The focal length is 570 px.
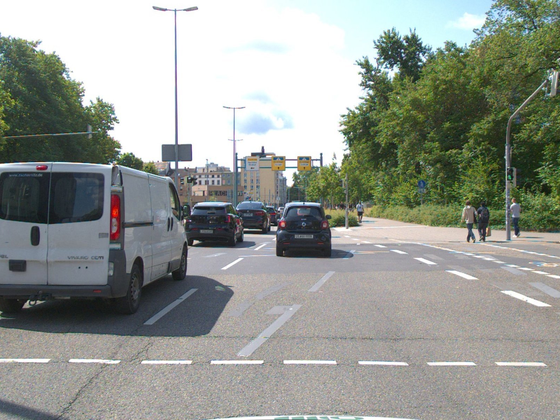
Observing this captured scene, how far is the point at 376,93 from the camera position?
59029mm

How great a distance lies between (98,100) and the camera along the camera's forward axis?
64943 mm

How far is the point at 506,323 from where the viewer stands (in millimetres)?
7460

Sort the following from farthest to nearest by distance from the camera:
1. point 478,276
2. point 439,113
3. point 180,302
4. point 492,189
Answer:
point 439,113, point 492,189, point 478,276, point 180,302

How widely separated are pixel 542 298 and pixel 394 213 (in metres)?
41.0

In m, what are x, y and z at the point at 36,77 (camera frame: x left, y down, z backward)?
(23.00, -11.97, -53.80)

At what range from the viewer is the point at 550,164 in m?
34.2

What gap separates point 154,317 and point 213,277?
3891 mm

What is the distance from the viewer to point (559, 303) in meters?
8.90

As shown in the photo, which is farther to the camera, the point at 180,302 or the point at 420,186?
the point at 420,186

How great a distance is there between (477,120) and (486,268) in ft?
82.6

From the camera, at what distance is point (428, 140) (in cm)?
4345

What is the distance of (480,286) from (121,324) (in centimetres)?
681

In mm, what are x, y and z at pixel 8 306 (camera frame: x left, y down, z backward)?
(3405, 1155, -7141)

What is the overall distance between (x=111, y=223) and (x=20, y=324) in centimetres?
174

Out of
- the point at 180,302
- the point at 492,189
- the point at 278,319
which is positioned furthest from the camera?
the point at 492,189

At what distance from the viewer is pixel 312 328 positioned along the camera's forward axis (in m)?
7.01

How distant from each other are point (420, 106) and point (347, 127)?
1774 centimetres

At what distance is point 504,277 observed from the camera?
39.2 feet

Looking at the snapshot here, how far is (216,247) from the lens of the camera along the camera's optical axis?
19.3 metres

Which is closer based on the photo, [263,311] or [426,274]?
[263,311]

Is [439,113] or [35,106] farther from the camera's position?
[35,106]

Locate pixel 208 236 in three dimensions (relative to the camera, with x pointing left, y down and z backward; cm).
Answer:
(248, 87, -1974)
